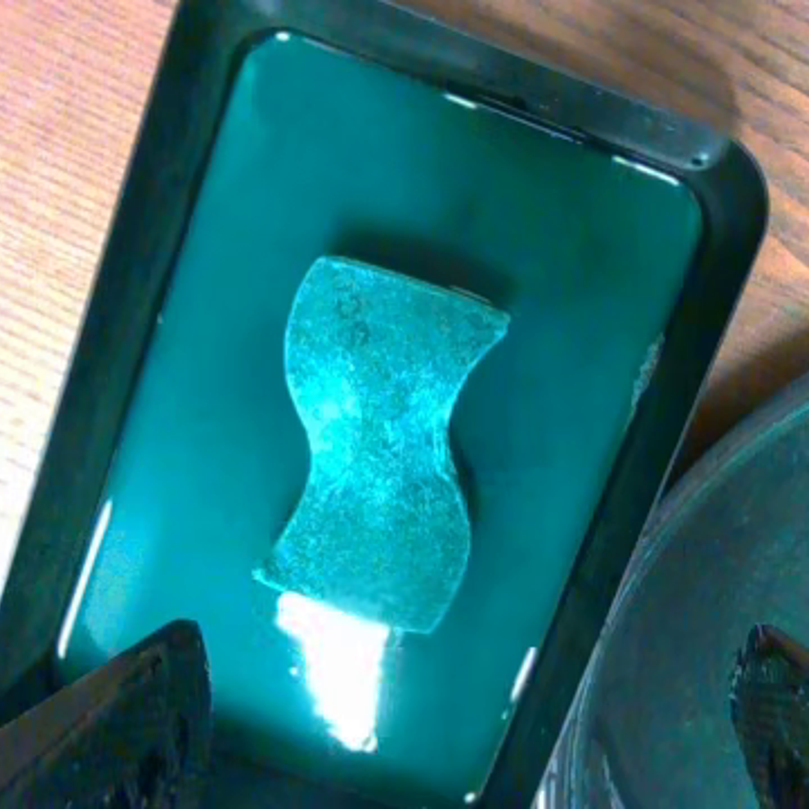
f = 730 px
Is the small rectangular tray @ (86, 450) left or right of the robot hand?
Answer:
left
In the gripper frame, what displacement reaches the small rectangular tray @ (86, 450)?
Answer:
Left by 12.9 cm / down by 4.8 cm / forward by 14.1 cm
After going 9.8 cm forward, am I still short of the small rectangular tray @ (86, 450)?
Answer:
Yes
